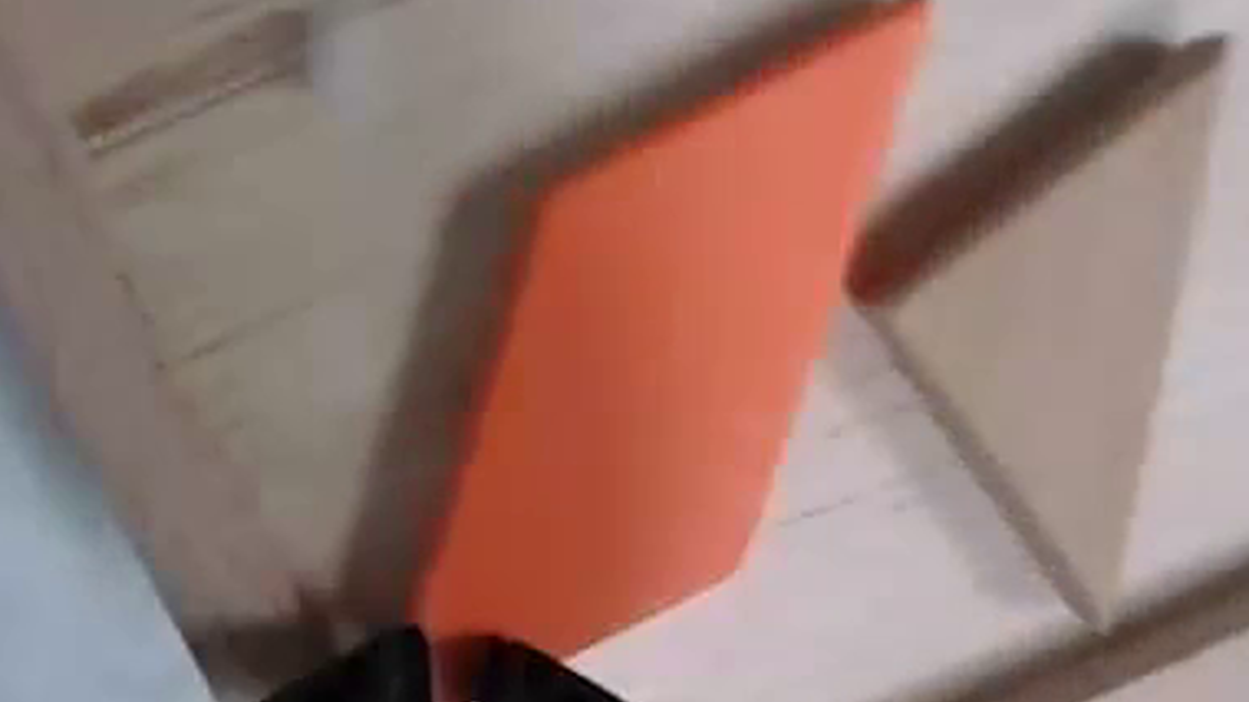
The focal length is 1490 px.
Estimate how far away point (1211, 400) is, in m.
0.130
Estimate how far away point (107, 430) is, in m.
0.123
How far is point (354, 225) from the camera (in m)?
0.125
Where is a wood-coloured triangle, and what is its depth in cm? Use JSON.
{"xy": [1033, 324], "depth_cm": 12.4}
